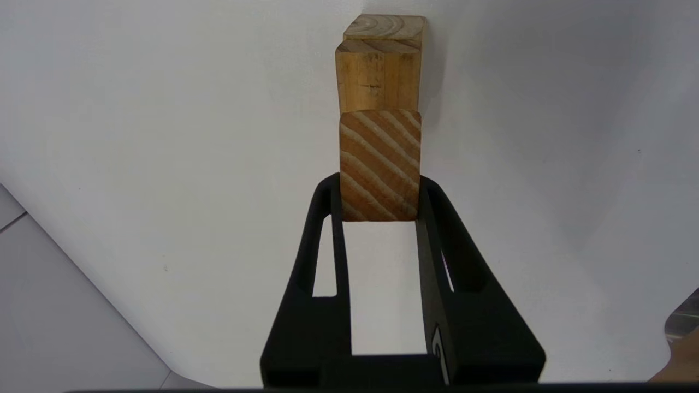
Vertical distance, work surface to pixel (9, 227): 2.1 centimeters
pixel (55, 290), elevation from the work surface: 3.4 centimeters
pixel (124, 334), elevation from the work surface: 1.5 centimeters
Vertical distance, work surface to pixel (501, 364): 12.9 centimeters
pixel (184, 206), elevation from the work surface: 0.0 centimeters
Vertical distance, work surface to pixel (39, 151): 0.0 centimeters
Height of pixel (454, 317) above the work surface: 12.0 centimeters
